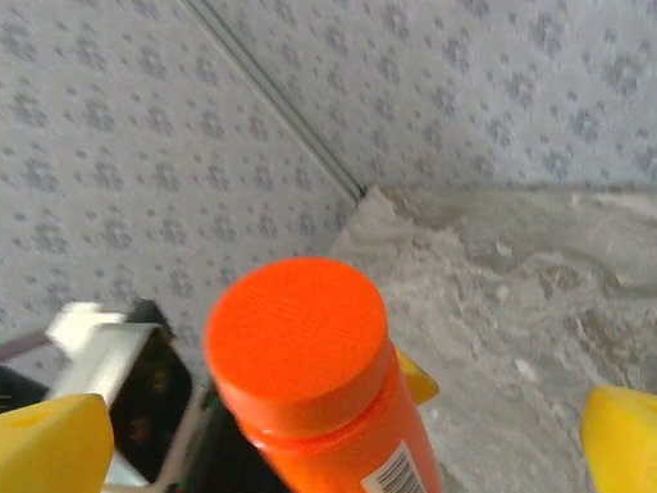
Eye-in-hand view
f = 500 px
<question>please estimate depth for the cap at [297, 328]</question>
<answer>approx. 13.6 centimeters</answer>
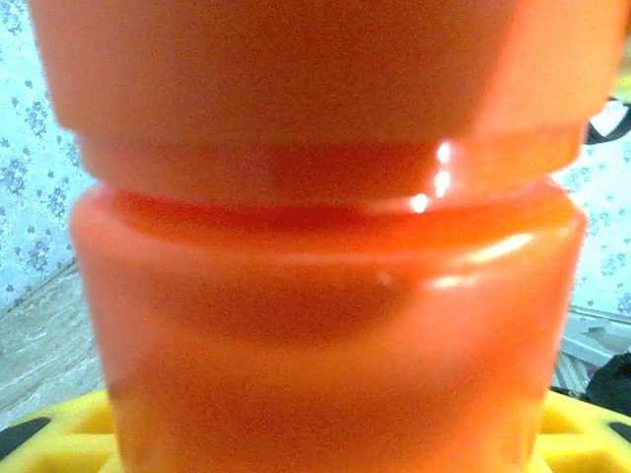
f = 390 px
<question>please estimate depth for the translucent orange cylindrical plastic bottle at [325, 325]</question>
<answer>approx. 4.5 centimeters</answer>
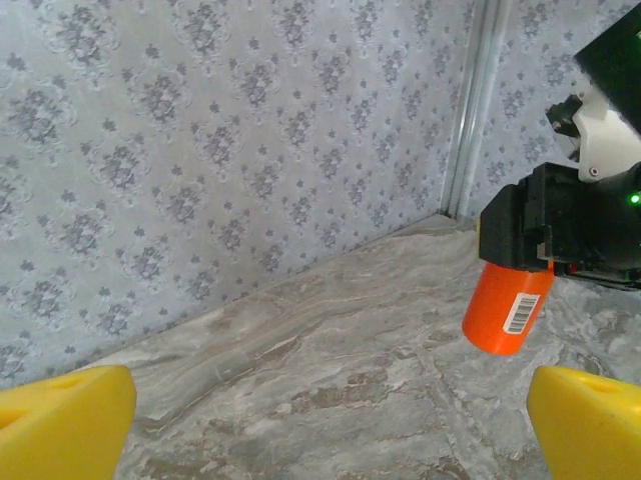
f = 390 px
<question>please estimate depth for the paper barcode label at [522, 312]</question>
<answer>approx. 31.1 centimeters</answer>
